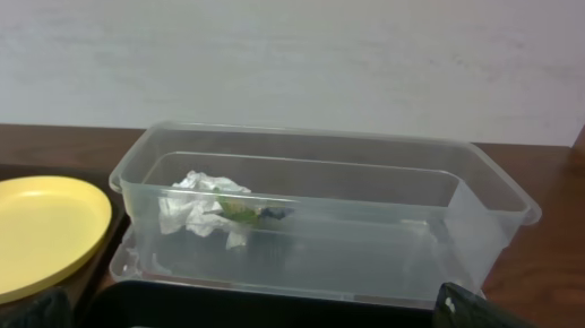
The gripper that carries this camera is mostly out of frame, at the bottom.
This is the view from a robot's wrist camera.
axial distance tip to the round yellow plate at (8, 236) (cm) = 23
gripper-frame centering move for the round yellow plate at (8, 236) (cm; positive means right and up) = [-24, -13]
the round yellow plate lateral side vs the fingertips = left
